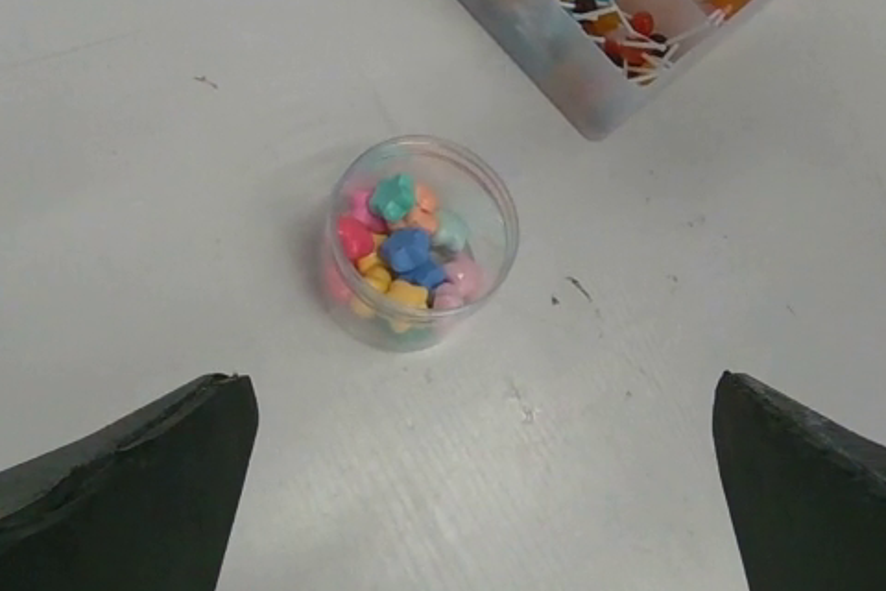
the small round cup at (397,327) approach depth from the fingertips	5 in.
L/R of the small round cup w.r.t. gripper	Left.
